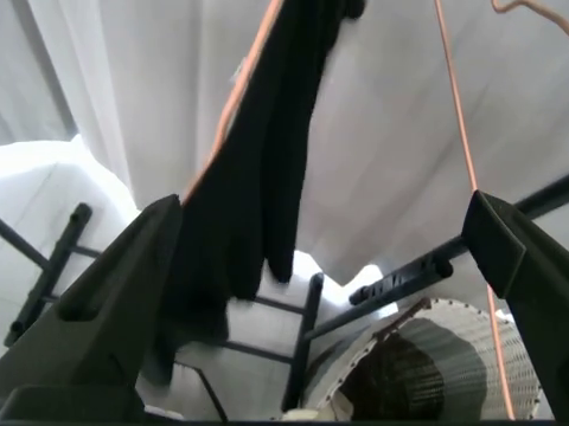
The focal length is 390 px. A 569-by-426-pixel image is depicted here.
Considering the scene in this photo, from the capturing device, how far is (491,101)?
575 millimetres

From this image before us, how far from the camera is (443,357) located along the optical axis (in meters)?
0.94

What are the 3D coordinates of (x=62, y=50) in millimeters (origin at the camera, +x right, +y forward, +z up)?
(-431, 744, 317)

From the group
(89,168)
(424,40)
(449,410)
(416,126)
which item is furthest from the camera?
(89,168)

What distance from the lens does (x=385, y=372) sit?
108.4cm

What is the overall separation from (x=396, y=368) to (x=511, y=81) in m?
0.84

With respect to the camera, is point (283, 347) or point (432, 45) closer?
point (432, 45)

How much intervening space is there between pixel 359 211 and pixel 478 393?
1.622 ft

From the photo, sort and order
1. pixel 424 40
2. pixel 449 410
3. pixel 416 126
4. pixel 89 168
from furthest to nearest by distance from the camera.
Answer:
1. pixel 89 168
2. pixel 449 410
3. pixel 416 126
4. pixel 424 40

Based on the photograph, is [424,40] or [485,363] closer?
[424,40]

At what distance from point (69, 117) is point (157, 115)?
1.197ft

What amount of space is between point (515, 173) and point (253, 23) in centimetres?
53.0

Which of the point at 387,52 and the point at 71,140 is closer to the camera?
the point at 387,52

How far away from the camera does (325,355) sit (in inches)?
39.44

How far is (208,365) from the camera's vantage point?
39.51 inches

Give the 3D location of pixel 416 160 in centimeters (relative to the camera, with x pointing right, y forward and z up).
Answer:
(25.9, 74.0, 10.3)

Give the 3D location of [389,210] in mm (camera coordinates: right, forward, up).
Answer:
(248, 897, 7)

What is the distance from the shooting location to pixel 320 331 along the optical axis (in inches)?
35.69

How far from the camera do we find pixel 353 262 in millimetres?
1075

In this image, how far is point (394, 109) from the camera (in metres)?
0.66

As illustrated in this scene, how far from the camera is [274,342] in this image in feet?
3.46

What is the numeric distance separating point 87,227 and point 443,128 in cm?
95.0

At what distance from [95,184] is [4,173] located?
244 millimetres
